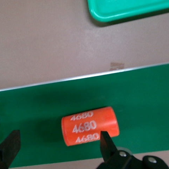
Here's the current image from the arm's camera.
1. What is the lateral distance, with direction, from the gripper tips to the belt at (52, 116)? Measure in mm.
left 21
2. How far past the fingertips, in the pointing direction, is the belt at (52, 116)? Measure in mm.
75
